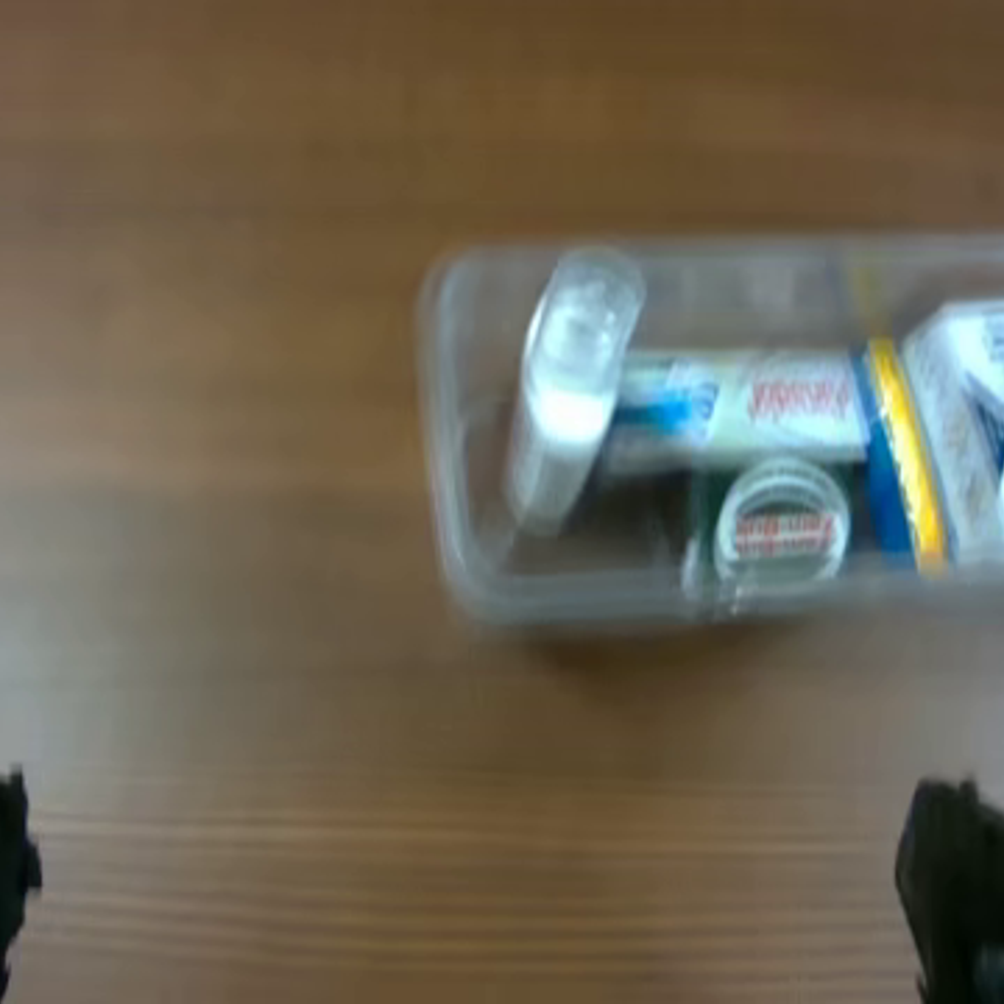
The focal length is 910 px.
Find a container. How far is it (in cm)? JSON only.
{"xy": [475, 545], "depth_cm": 39.9}
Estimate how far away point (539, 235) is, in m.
0.457
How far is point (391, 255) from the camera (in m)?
0.446
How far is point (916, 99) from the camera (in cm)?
51.2
